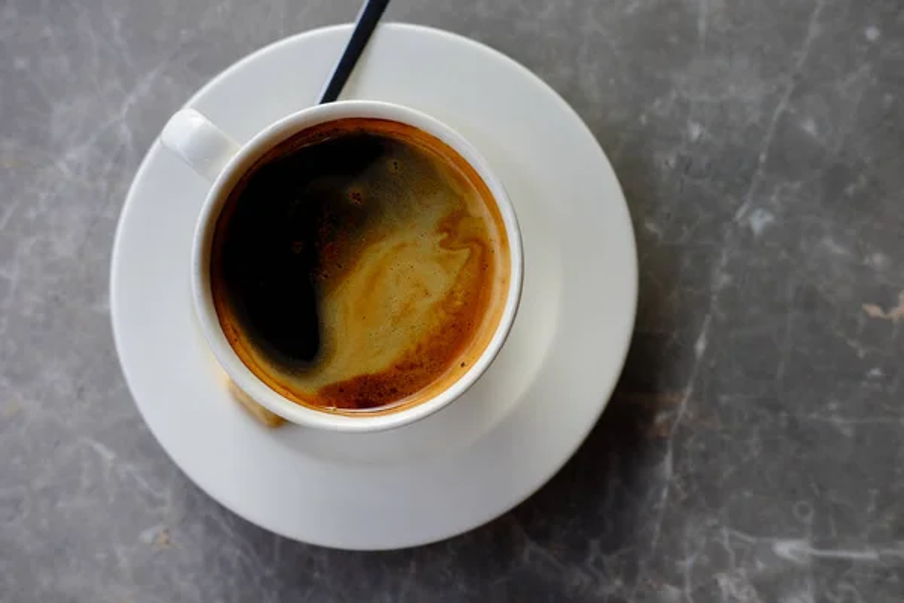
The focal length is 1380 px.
For this image, determine the depth of the white saucer.
392mm

For this image, determine the depth of the coffee.
382mm

For this image, determine the depth of the cup handle located at [198, 142].
350mm

